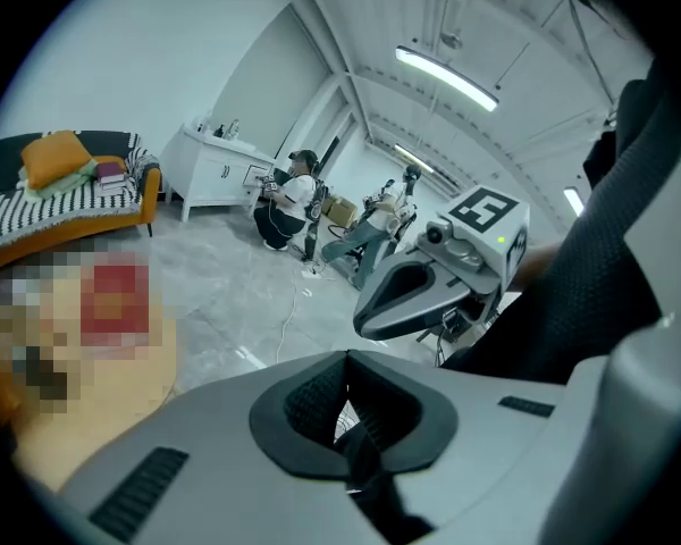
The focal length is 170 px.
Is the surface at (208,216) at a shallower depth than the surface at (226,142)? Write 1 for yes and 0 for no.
0
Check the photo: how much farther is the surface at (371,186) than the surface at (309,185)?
2.99 m.
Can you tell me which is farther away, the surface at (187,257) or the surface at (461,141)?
The surface at (461,141).
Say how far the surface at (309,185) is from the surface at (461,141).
2.88 m.
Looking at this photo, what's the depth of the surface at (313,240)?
1.83 m.
